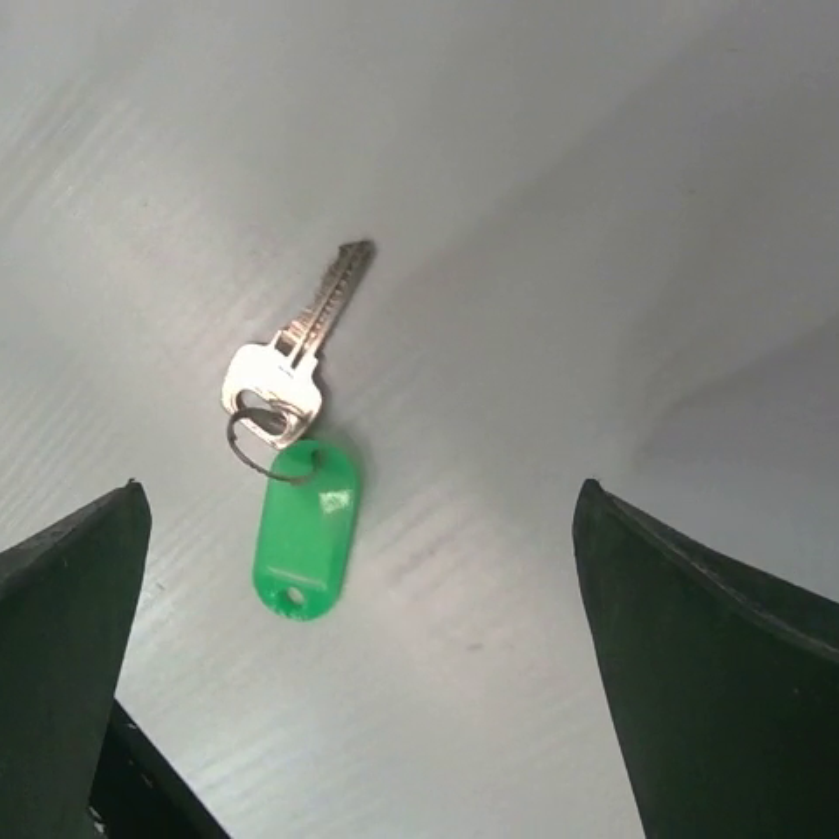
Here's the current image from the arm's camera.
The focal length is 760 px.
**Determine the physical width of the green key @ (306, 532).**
~2.2 cm

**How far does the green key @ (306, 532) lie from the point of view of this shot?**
~17.9 cm

